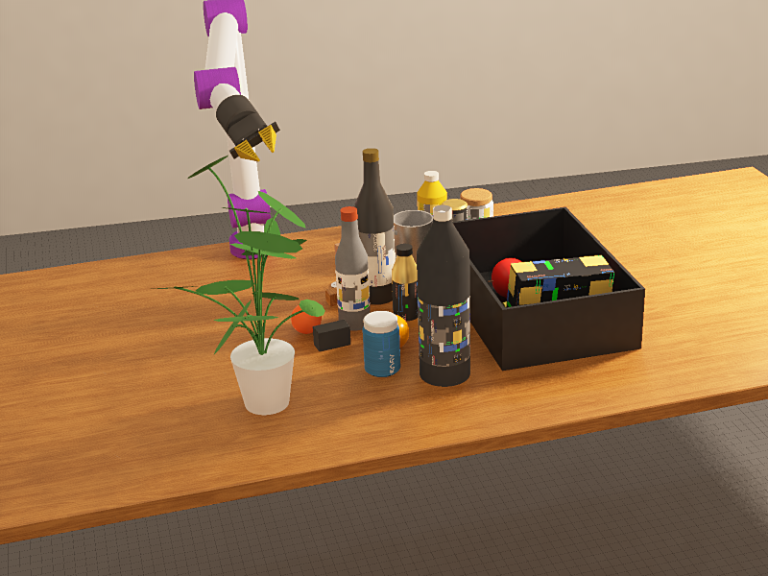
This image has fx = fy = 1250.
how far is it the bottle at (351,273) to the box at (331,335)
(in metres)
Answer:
0.12m
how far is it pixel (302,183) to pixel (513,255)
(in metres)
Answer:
2.37m
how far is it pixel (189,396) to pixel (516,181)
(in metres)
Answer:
3.00m
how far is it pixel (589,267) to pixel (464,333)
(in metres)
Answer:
0.29m
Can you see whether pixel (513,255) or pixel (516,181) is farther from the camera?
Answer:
Pixel (516,181)
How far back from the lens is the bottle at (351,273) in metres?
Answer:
2.26m
